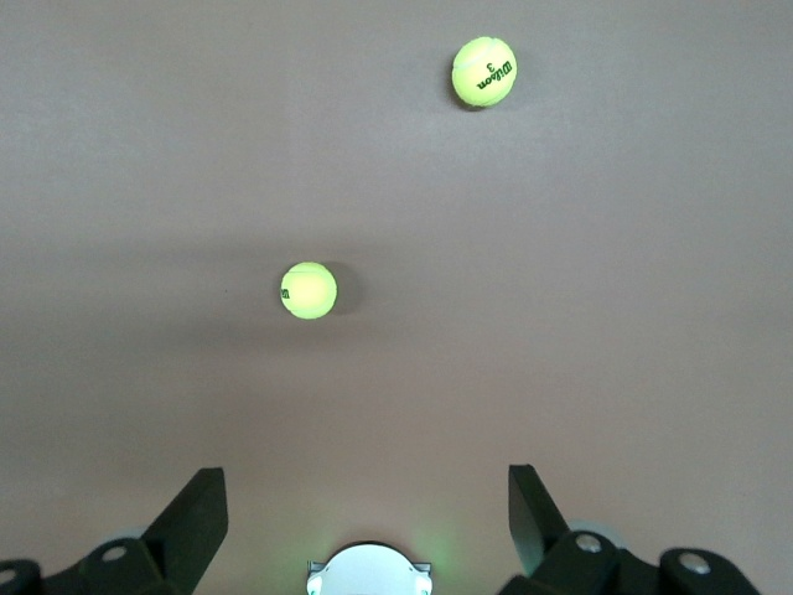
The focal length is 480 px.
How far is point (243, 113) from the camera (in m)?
0.561
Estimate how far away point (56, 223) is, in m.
0.591
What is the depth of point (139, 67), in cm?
54.7
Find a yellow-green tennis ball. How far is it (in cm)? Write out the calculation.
Position in the image: (486, 67)
Opposite edges: (452, 71), (516, 71)
Apparent size = 516 − 452 = 64 px
Actual size ≈ 6.6 cm
Distance from the camera = focal length × actual size / apparent size = 480 × 6.6 / 64 = 49.5 cm
